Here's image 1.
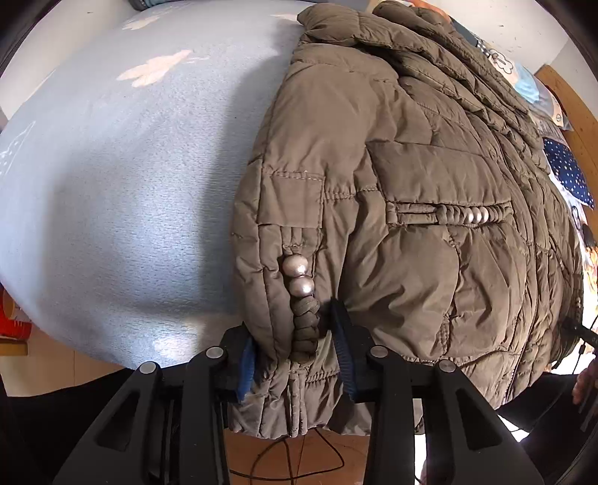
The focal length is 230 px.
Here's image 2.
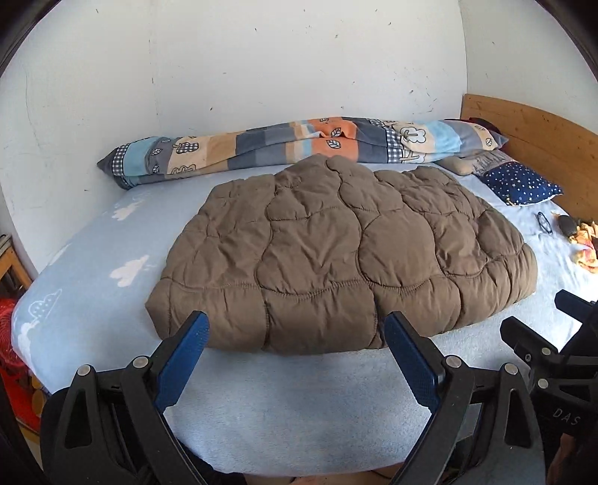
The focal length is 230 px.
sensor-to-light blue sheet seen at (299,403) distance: 18 centimetres
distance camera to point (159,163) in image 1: 12 centimetres
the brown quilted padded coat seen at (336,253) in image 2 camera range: 21 centimetres
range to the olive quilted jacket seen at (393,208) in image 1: 11 centimetres
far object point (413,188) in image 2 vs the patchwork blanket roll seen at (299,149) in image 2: the patchwork blanket roll seen at (299,149) in image 2
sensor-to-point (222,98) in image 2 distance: 101 centimetres
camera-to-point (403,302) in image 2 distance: 19 centimetres
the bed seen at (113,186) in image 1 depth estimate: 11 centimetres
